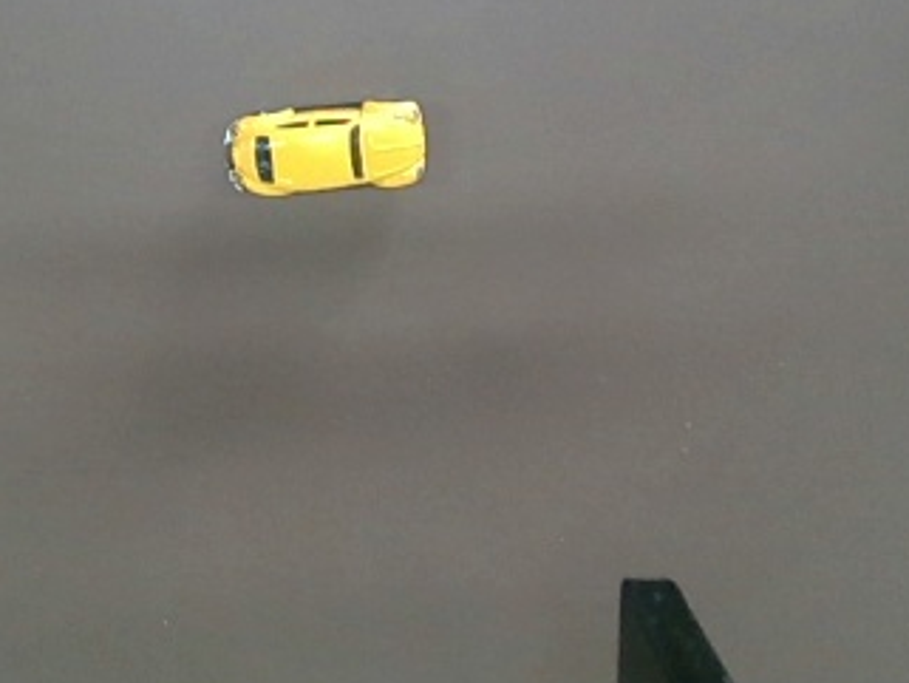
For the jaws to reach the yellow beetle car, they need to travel 0.3 inches to the right, 1.8 inches up and 16.9 inches forward.
